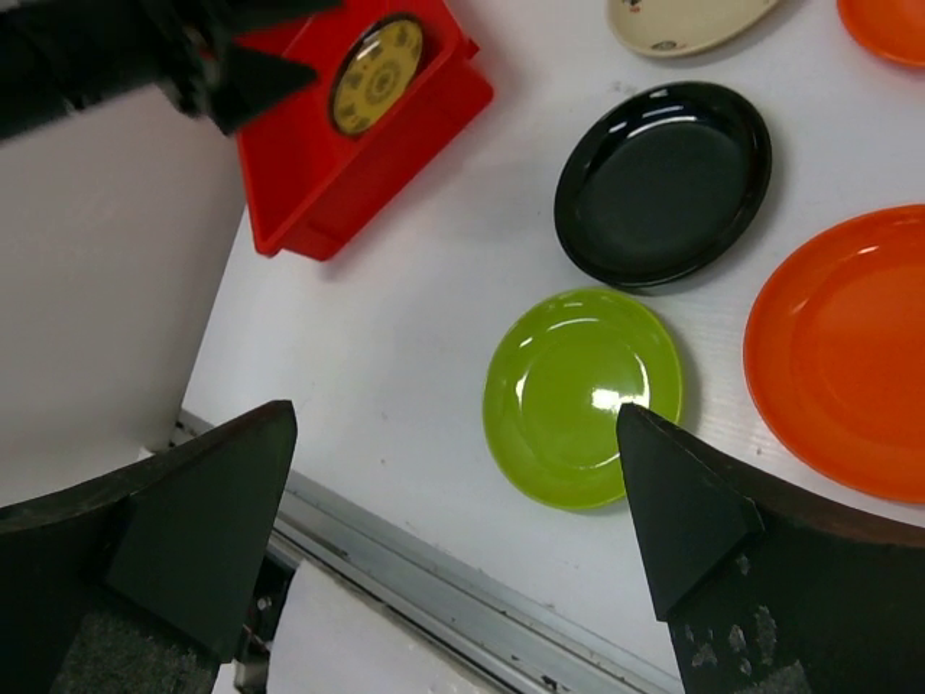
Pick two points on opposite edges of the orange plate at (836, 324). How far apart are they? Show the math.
Physical size ≈ 13.6 cm
Edges: (834, 227), (834, 479)
Size in the image = 479 - 227 = 252 px
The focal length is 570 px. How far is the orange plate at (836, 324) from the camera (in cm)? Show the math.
Depth = focal length · physical size / size in the image = 570 · 13.6 / 252 = 30.8 cm
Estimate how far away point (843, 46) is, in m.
0.34
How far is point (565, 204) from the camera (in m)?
0.43
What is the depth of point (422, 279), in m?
0.53
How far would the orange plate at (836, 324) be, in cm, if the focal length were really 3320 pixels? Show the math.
Depth = focal length · physical size / size in the image = 3320 · 13.6 / 252 = 179.2 cm
